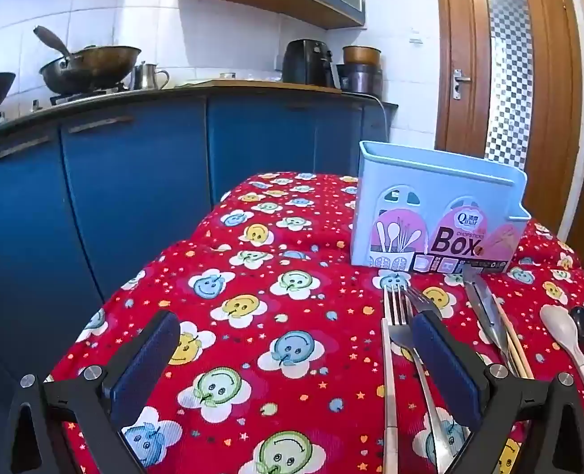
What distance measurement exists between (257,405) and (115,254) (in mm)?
615

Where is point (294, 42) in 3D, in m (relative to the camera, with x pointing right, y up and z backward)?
(0.007, 0.956, -1.121)

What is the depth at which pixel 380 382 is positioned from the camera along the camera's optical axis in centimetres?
14.3

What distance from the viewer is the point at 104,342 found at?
0.501ft

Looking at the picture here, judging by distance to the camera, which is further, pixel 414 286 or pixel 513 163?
pixel 513 163

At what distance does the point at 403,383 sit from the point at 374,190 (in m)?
0.15

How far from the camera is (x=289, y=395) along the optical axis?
0.452ft

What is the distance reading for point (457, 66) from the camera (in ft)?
3.66

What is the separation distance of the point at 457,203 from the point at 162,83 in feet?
3.59

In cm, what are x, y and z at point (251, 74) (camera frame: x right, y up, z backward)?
(-21.3, 84.5, -125.1)

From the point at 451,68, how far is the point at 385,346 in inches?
64.29

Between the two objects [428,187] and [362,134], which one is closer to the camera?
[428,187]

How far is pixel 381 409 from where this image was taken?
12.7cm

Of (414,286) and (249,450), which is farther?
(414,286)

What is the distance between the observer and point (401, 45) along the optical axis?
50.08 inches

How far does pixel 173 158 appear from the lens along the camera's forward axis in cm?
62.9

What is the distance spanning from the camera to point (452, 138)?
1309 millimetres
